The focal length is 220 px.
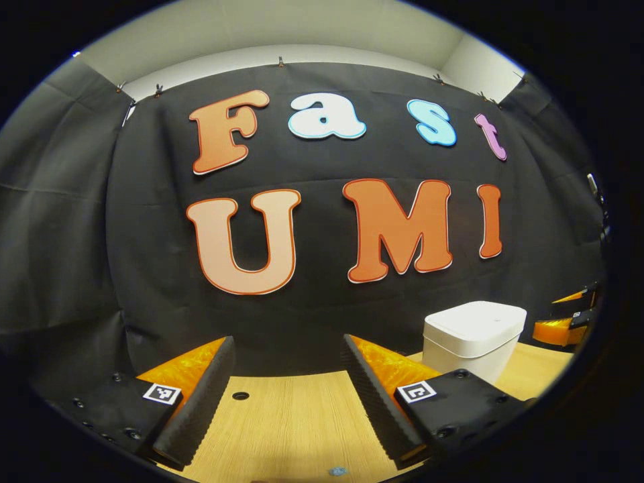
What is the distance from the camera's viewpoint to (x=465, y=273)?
24.58 inches

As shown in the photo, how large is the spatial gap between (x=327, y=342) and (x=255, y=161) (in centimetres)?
67.8

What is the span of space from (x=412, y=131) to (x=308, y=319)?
0.76 m

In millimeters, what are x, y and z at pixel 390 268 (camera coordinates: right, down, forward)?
(209, 90, 621)

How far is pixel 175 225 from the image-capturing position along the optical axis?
55.6 centimetres

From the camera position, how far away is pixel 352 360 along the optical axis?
0.12 meters

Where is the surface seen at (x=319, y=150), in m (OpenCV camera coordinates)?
(0.003, -0.302, 0.582)

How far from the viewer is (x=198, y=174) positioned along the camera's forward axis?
21.64 inches

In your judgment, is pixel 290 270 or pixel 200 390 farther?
pixel 290 270

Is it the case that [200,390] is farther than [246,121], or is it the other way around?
[246,121]

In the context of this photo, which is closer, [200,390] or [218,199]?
[200,390]

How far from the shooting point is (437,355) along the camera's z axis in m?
0.35

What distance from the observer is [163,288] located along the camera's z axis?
514 millimetres

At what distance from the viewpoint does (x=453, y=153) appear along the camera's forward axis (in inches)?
23.07

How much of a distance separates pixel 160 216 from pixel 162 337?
0.45 metres

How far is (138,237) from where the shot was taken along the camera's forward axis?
473 mm

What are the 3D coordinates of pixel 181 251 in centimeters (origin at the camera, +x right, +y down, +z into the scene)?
(-43.3, 3.5, 56.3)

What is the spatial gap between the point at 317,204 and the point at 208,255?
1.174ft

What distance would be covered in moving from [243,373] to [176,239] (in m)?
0.58

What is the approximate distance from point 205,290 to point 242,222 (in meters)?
0.27

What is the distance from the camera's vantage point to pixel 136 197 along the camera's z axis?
1.551 feet
